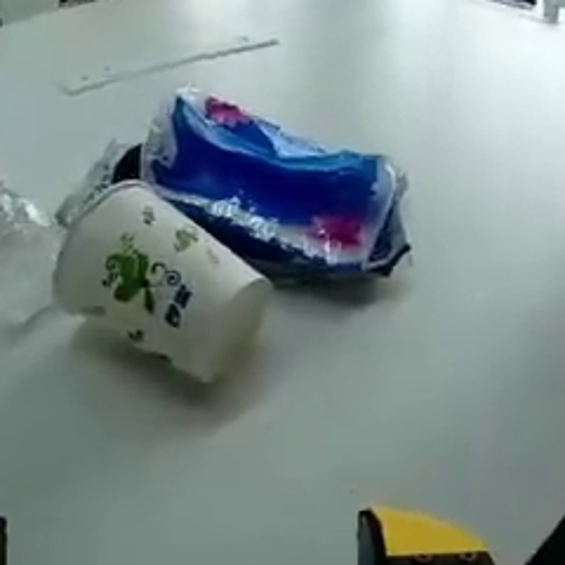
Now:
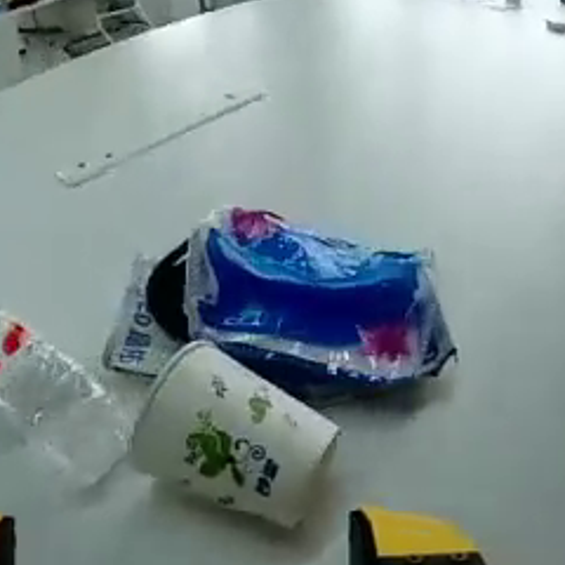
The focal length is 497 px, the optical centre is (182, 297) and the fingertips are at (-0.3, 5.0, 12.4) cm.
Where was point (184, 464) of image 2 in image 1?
[102, 289]
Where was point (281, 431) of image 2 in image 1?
[200, 263]
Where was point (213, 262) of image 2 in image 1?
[175, 128]
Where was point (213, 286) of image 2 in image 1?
[171, 149]
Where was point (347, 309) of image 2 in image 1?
[302, 192]
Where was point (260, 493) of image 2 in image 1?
[169, 323]
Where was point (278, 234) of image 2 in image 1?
[248, 124]
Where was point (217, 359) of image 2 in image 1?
[154, 197]
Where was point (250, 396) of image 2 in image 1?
[178, 229]
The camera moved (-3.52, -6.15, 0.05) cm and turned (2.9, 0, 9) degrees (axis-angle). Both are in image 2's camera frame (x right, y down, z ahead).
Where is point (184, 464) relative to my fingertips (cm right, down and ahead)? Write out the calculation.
Match in image 1: (102, 289)
Lens distortion: small
Without the rotation = (102, 289) rotated by (-2.9, 0, -9) degrees = (104, 327)
Shift in y = 327 - 464 = -137 px
Pixels from centre = 327 - 297 = 30 px
Depth = (focal length * move down - pixels from centre * move ahead) / shift = (497 * (-6.15) - 30 * 0.05) / (-137) = (-3056.55 - 1.5) / (-137) = -3058.05 / (-137) = 22.3 cm
Right of the camera ≈ 0.1 cm
Down from the camera ≈ 7.8 cm
Offset = (right, down, depth) - fingertips = (0.1, 7.8, 22.3) - (-0.3, 5.0, 12.4) = (0.4, 2.8, 9.9) cm
Would closing now pinch that exact spot? no
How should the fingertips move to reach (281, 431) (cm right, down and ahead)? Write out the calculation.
Match in image 1: (200, 263)
Lens distortion: small
Without the rotation = (200, 263) rotated by (-2.9, 0, -9) degrees = (196, 286)
Shift in y = 286 - 431 = -145 px
Pixels from centre = 286 - 297 = -11 px
Depth = (focal length * move down - pixels from centre * move ahead) / shift = (497 * (-6.15) - (-11) * 0.05) / (-145) = (-3056.55 - (-0.55)) / (-145) = -3056 / (-145) = 21.1 cm
Right of the camera ≈ 4.4 cm
Down from the camera ≈ 5.9 cm
Offset = (right, down, depth) - fingertips = (4.4, 5.9, 21.1) - (-0.3, 5.0, 12.4) = (4.7, 0.9, 8.7) cm
Would closing now pinch that exact spot? no
